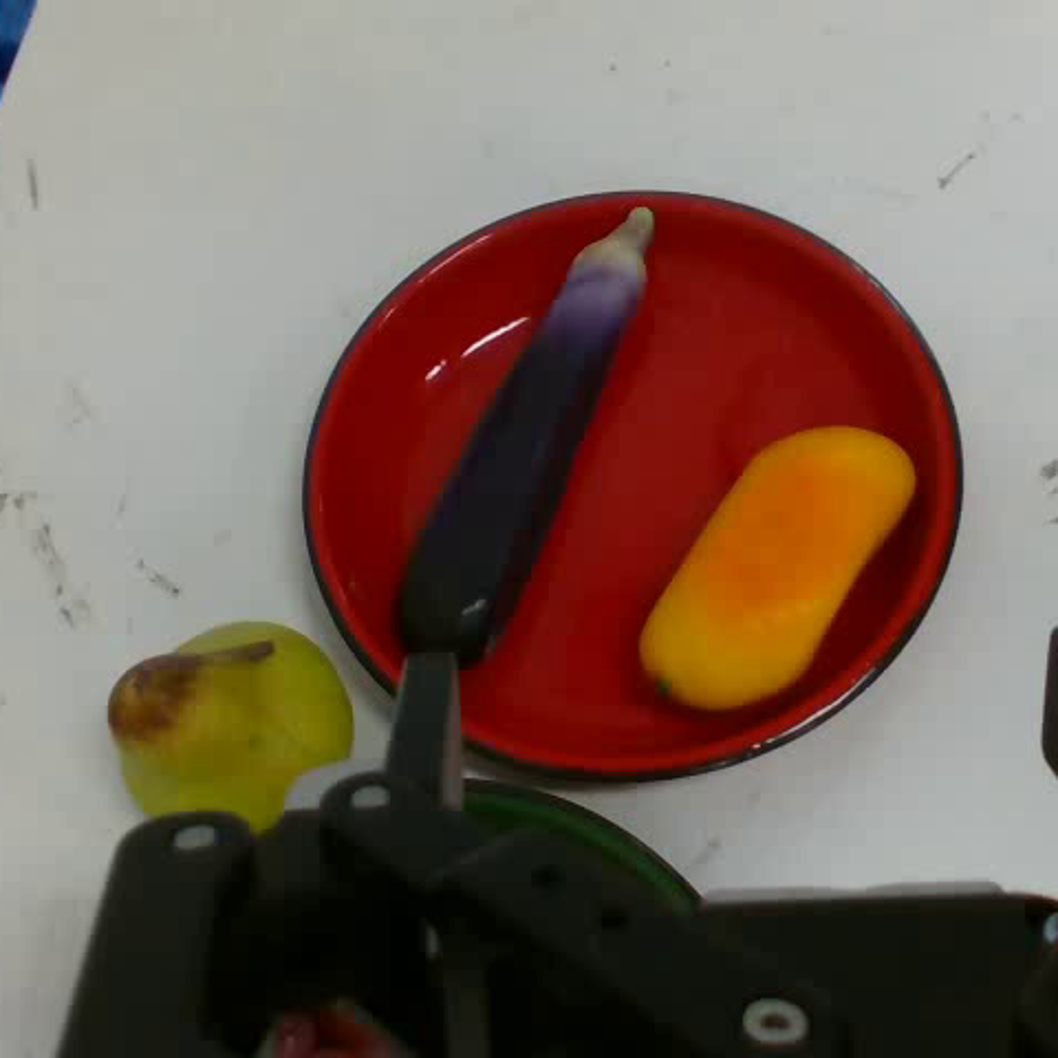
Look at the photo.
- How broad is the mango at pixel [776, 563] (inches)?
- It's about 2.1 inches across.
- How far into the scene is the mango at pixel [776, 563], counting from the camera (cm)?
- It's 44.2 centimetres away.
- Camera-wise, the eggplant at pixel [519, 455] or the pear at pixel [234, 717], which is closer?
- The pear sits closer.
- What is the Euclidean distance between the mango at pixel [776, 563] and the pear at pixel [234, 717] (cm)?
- The distance is about 18.3 centimetres.
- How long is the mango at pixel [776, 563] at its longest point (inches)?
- It's 4.5 inches long.
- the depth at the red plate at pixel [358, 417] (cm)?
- Depth: 49.5 centimetres.
